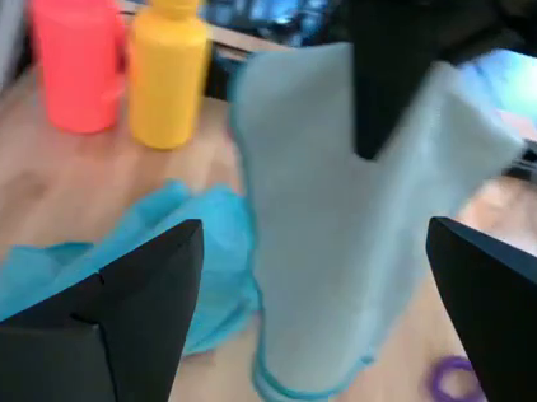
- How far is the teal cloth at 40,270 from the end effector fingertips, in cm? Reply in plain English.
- 26.9 cm.
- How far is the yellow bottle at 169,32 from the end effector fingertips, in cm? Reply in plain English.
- 30.7 cm.
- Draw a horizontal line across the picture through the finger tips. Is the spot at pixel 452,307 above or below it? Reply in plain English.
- The spot at pixel 452,307 appears below the finger tips in the picture.
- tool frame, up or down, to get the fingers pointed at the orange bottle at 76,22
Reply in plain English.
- To aim directly at the orange bottle at 76,22, the end effector must shift, in its own frame, up.
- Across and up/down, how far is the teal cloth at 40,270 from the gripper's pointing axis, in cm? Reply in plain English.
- Aligning the claw with the teal cloth at 40,270 in the tool frame takes 18.7 cm left and 11.5 cm down.
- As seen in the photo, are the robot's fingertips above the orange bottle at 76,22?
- No.
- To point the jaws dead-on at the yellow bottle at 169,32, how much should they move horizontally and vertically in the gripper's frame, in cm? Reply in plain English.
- Move the gripper 11.2 cm left and 4.2 cm up.
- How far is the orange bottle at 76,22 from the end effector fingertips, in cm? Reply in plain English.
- 33.3 cm.
